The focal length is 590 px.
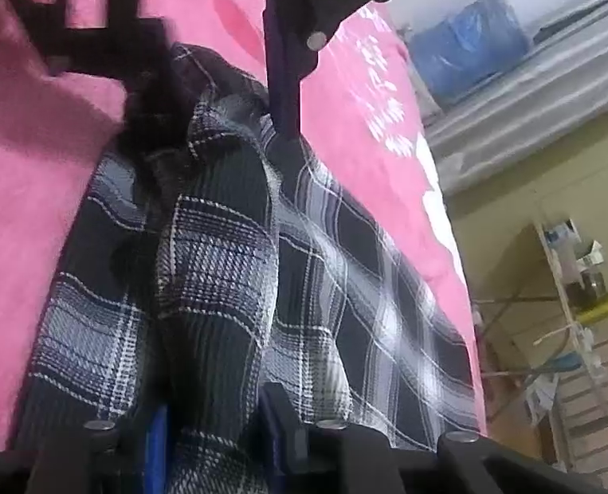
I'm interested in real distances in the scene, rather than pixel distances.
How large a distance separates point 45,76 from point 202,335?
0.332 feet

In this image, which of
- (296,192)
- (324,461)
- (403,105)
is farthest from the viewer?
(403,105)

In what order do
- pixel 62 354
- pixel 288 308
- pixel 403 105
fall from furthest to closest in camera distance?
pixel 403 105 > pixel 288 308 > pixel 62 354

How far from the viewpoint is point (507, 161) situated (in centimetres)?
182.7

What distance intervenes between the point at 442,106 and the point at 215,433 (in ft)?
6.299

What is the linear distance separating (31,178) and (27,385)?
0.195ft

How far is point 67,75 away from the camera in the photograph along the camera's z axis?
17.6cm

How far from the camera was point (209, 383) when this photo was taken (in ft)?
0.386

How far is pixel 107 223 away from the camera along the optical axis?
0.157 m

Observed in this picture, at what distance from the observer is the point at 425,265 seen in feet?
1.272

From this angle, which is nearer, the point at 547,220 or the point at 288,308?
the point at 288,308

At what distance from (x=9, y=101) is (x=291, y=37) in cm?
8.5

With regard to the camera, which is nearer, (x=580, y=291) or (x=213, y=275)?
(x=213, y=275)

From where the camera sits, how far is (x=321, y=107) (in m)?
0.363

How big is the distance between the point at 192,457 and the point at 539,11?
82.93 inches

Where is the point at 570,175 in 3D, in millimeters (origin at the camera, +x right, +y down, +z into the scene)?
(962, -253, 1970)

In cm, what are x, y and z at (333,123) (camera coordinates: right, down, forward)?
(1.9, -7.7, 36.8)

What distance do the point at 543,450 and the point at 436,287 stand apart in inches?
111.38

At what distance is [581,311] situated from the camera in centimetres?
192.3

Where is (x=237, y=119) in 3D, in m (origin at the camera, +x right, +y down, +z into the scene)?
(-0.020, -0.040, 0.181)

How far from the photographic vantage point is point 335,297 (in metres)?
0.220

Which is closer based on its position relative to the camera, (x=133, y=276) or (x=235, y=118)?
(x=133, y=276)

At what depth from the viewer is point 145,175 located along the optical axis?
17.1cm
